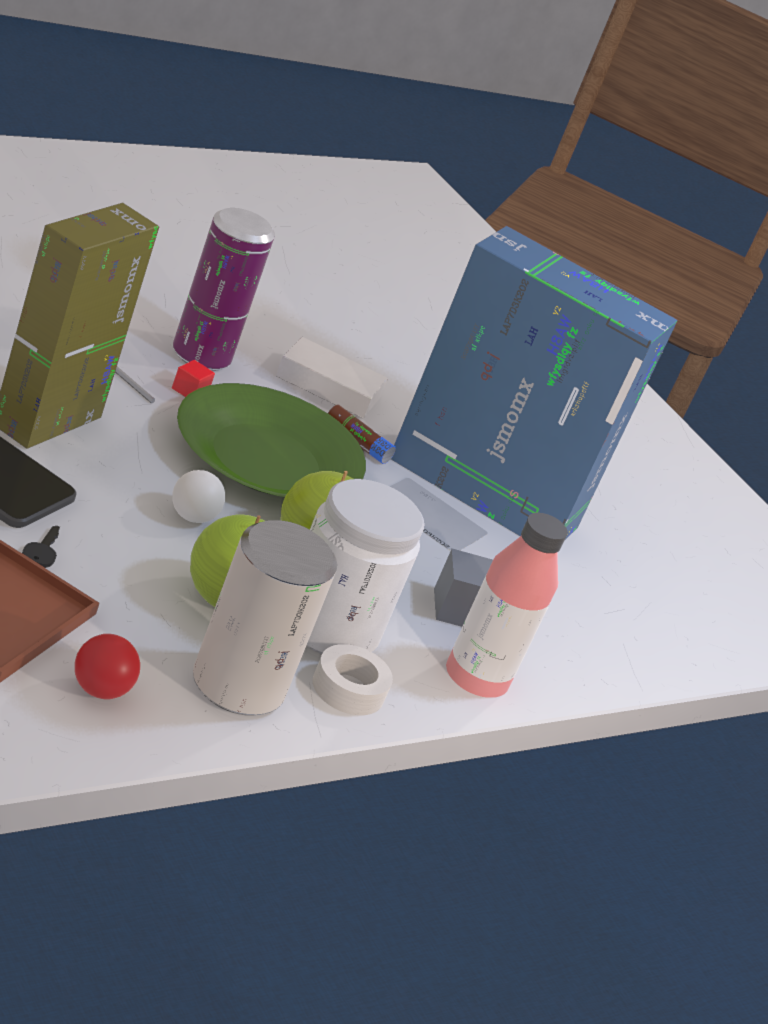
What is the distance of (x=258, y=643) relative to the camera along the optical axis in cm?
127.1

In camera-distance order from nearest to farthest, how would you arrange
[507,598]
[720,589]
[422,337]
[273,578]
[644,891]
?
1. [273,578]
2. [507,598]
3. [720,589]
4. [422,337]
5. [644,891]

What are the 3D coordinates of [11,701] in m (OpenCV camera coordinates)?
(-0.238, 0.121, 1.244)

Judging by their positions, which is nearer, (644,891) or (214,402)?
(214,402)

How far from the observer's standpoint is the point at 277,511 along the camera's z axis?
4.997 feet

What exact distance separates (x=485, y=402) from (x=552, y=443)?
0.065 metres

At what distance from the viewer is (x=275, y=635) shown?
4.158 feet

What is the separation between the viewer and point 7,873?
230.9cm

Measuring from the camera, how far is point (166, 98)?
4312mm

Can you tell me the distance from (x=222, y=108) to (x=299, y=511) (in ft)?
10.083

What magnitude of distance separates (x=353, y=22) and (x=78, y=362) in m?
3.461

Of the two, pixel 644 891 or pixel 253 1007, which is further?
pixel 644 891

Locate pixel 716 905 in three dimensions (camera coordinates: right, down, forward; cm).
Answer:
(46.1, 54.5, 269.7)

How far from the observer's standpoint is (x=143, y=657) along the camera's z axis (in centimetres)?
132.4

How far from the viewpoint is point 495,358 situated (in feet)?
5.128

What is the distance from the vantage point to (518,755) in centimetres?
282.2

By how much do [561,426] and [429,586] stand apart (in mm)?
172
